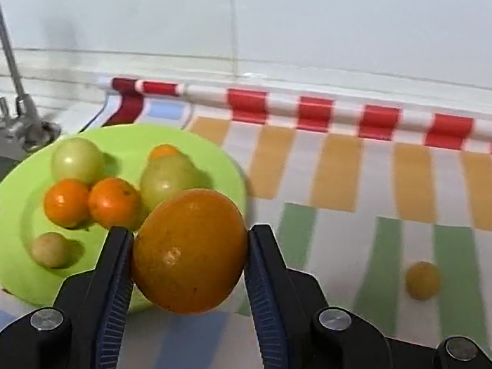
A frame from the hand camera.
please estimate depth for the green plate
Give it in cm. Roughly is fine.
42 cm
is the orange at (188, 251) thinner than 5 cm across
yes
Which is more close to camera, the orange at (188, 251) or the striped cloth at (341, 194)?
the orange
Please give distance of the striped cloth at (341, 194) from the orange at (188, 251). Give it in cm. Roughly is fine.
28 cm
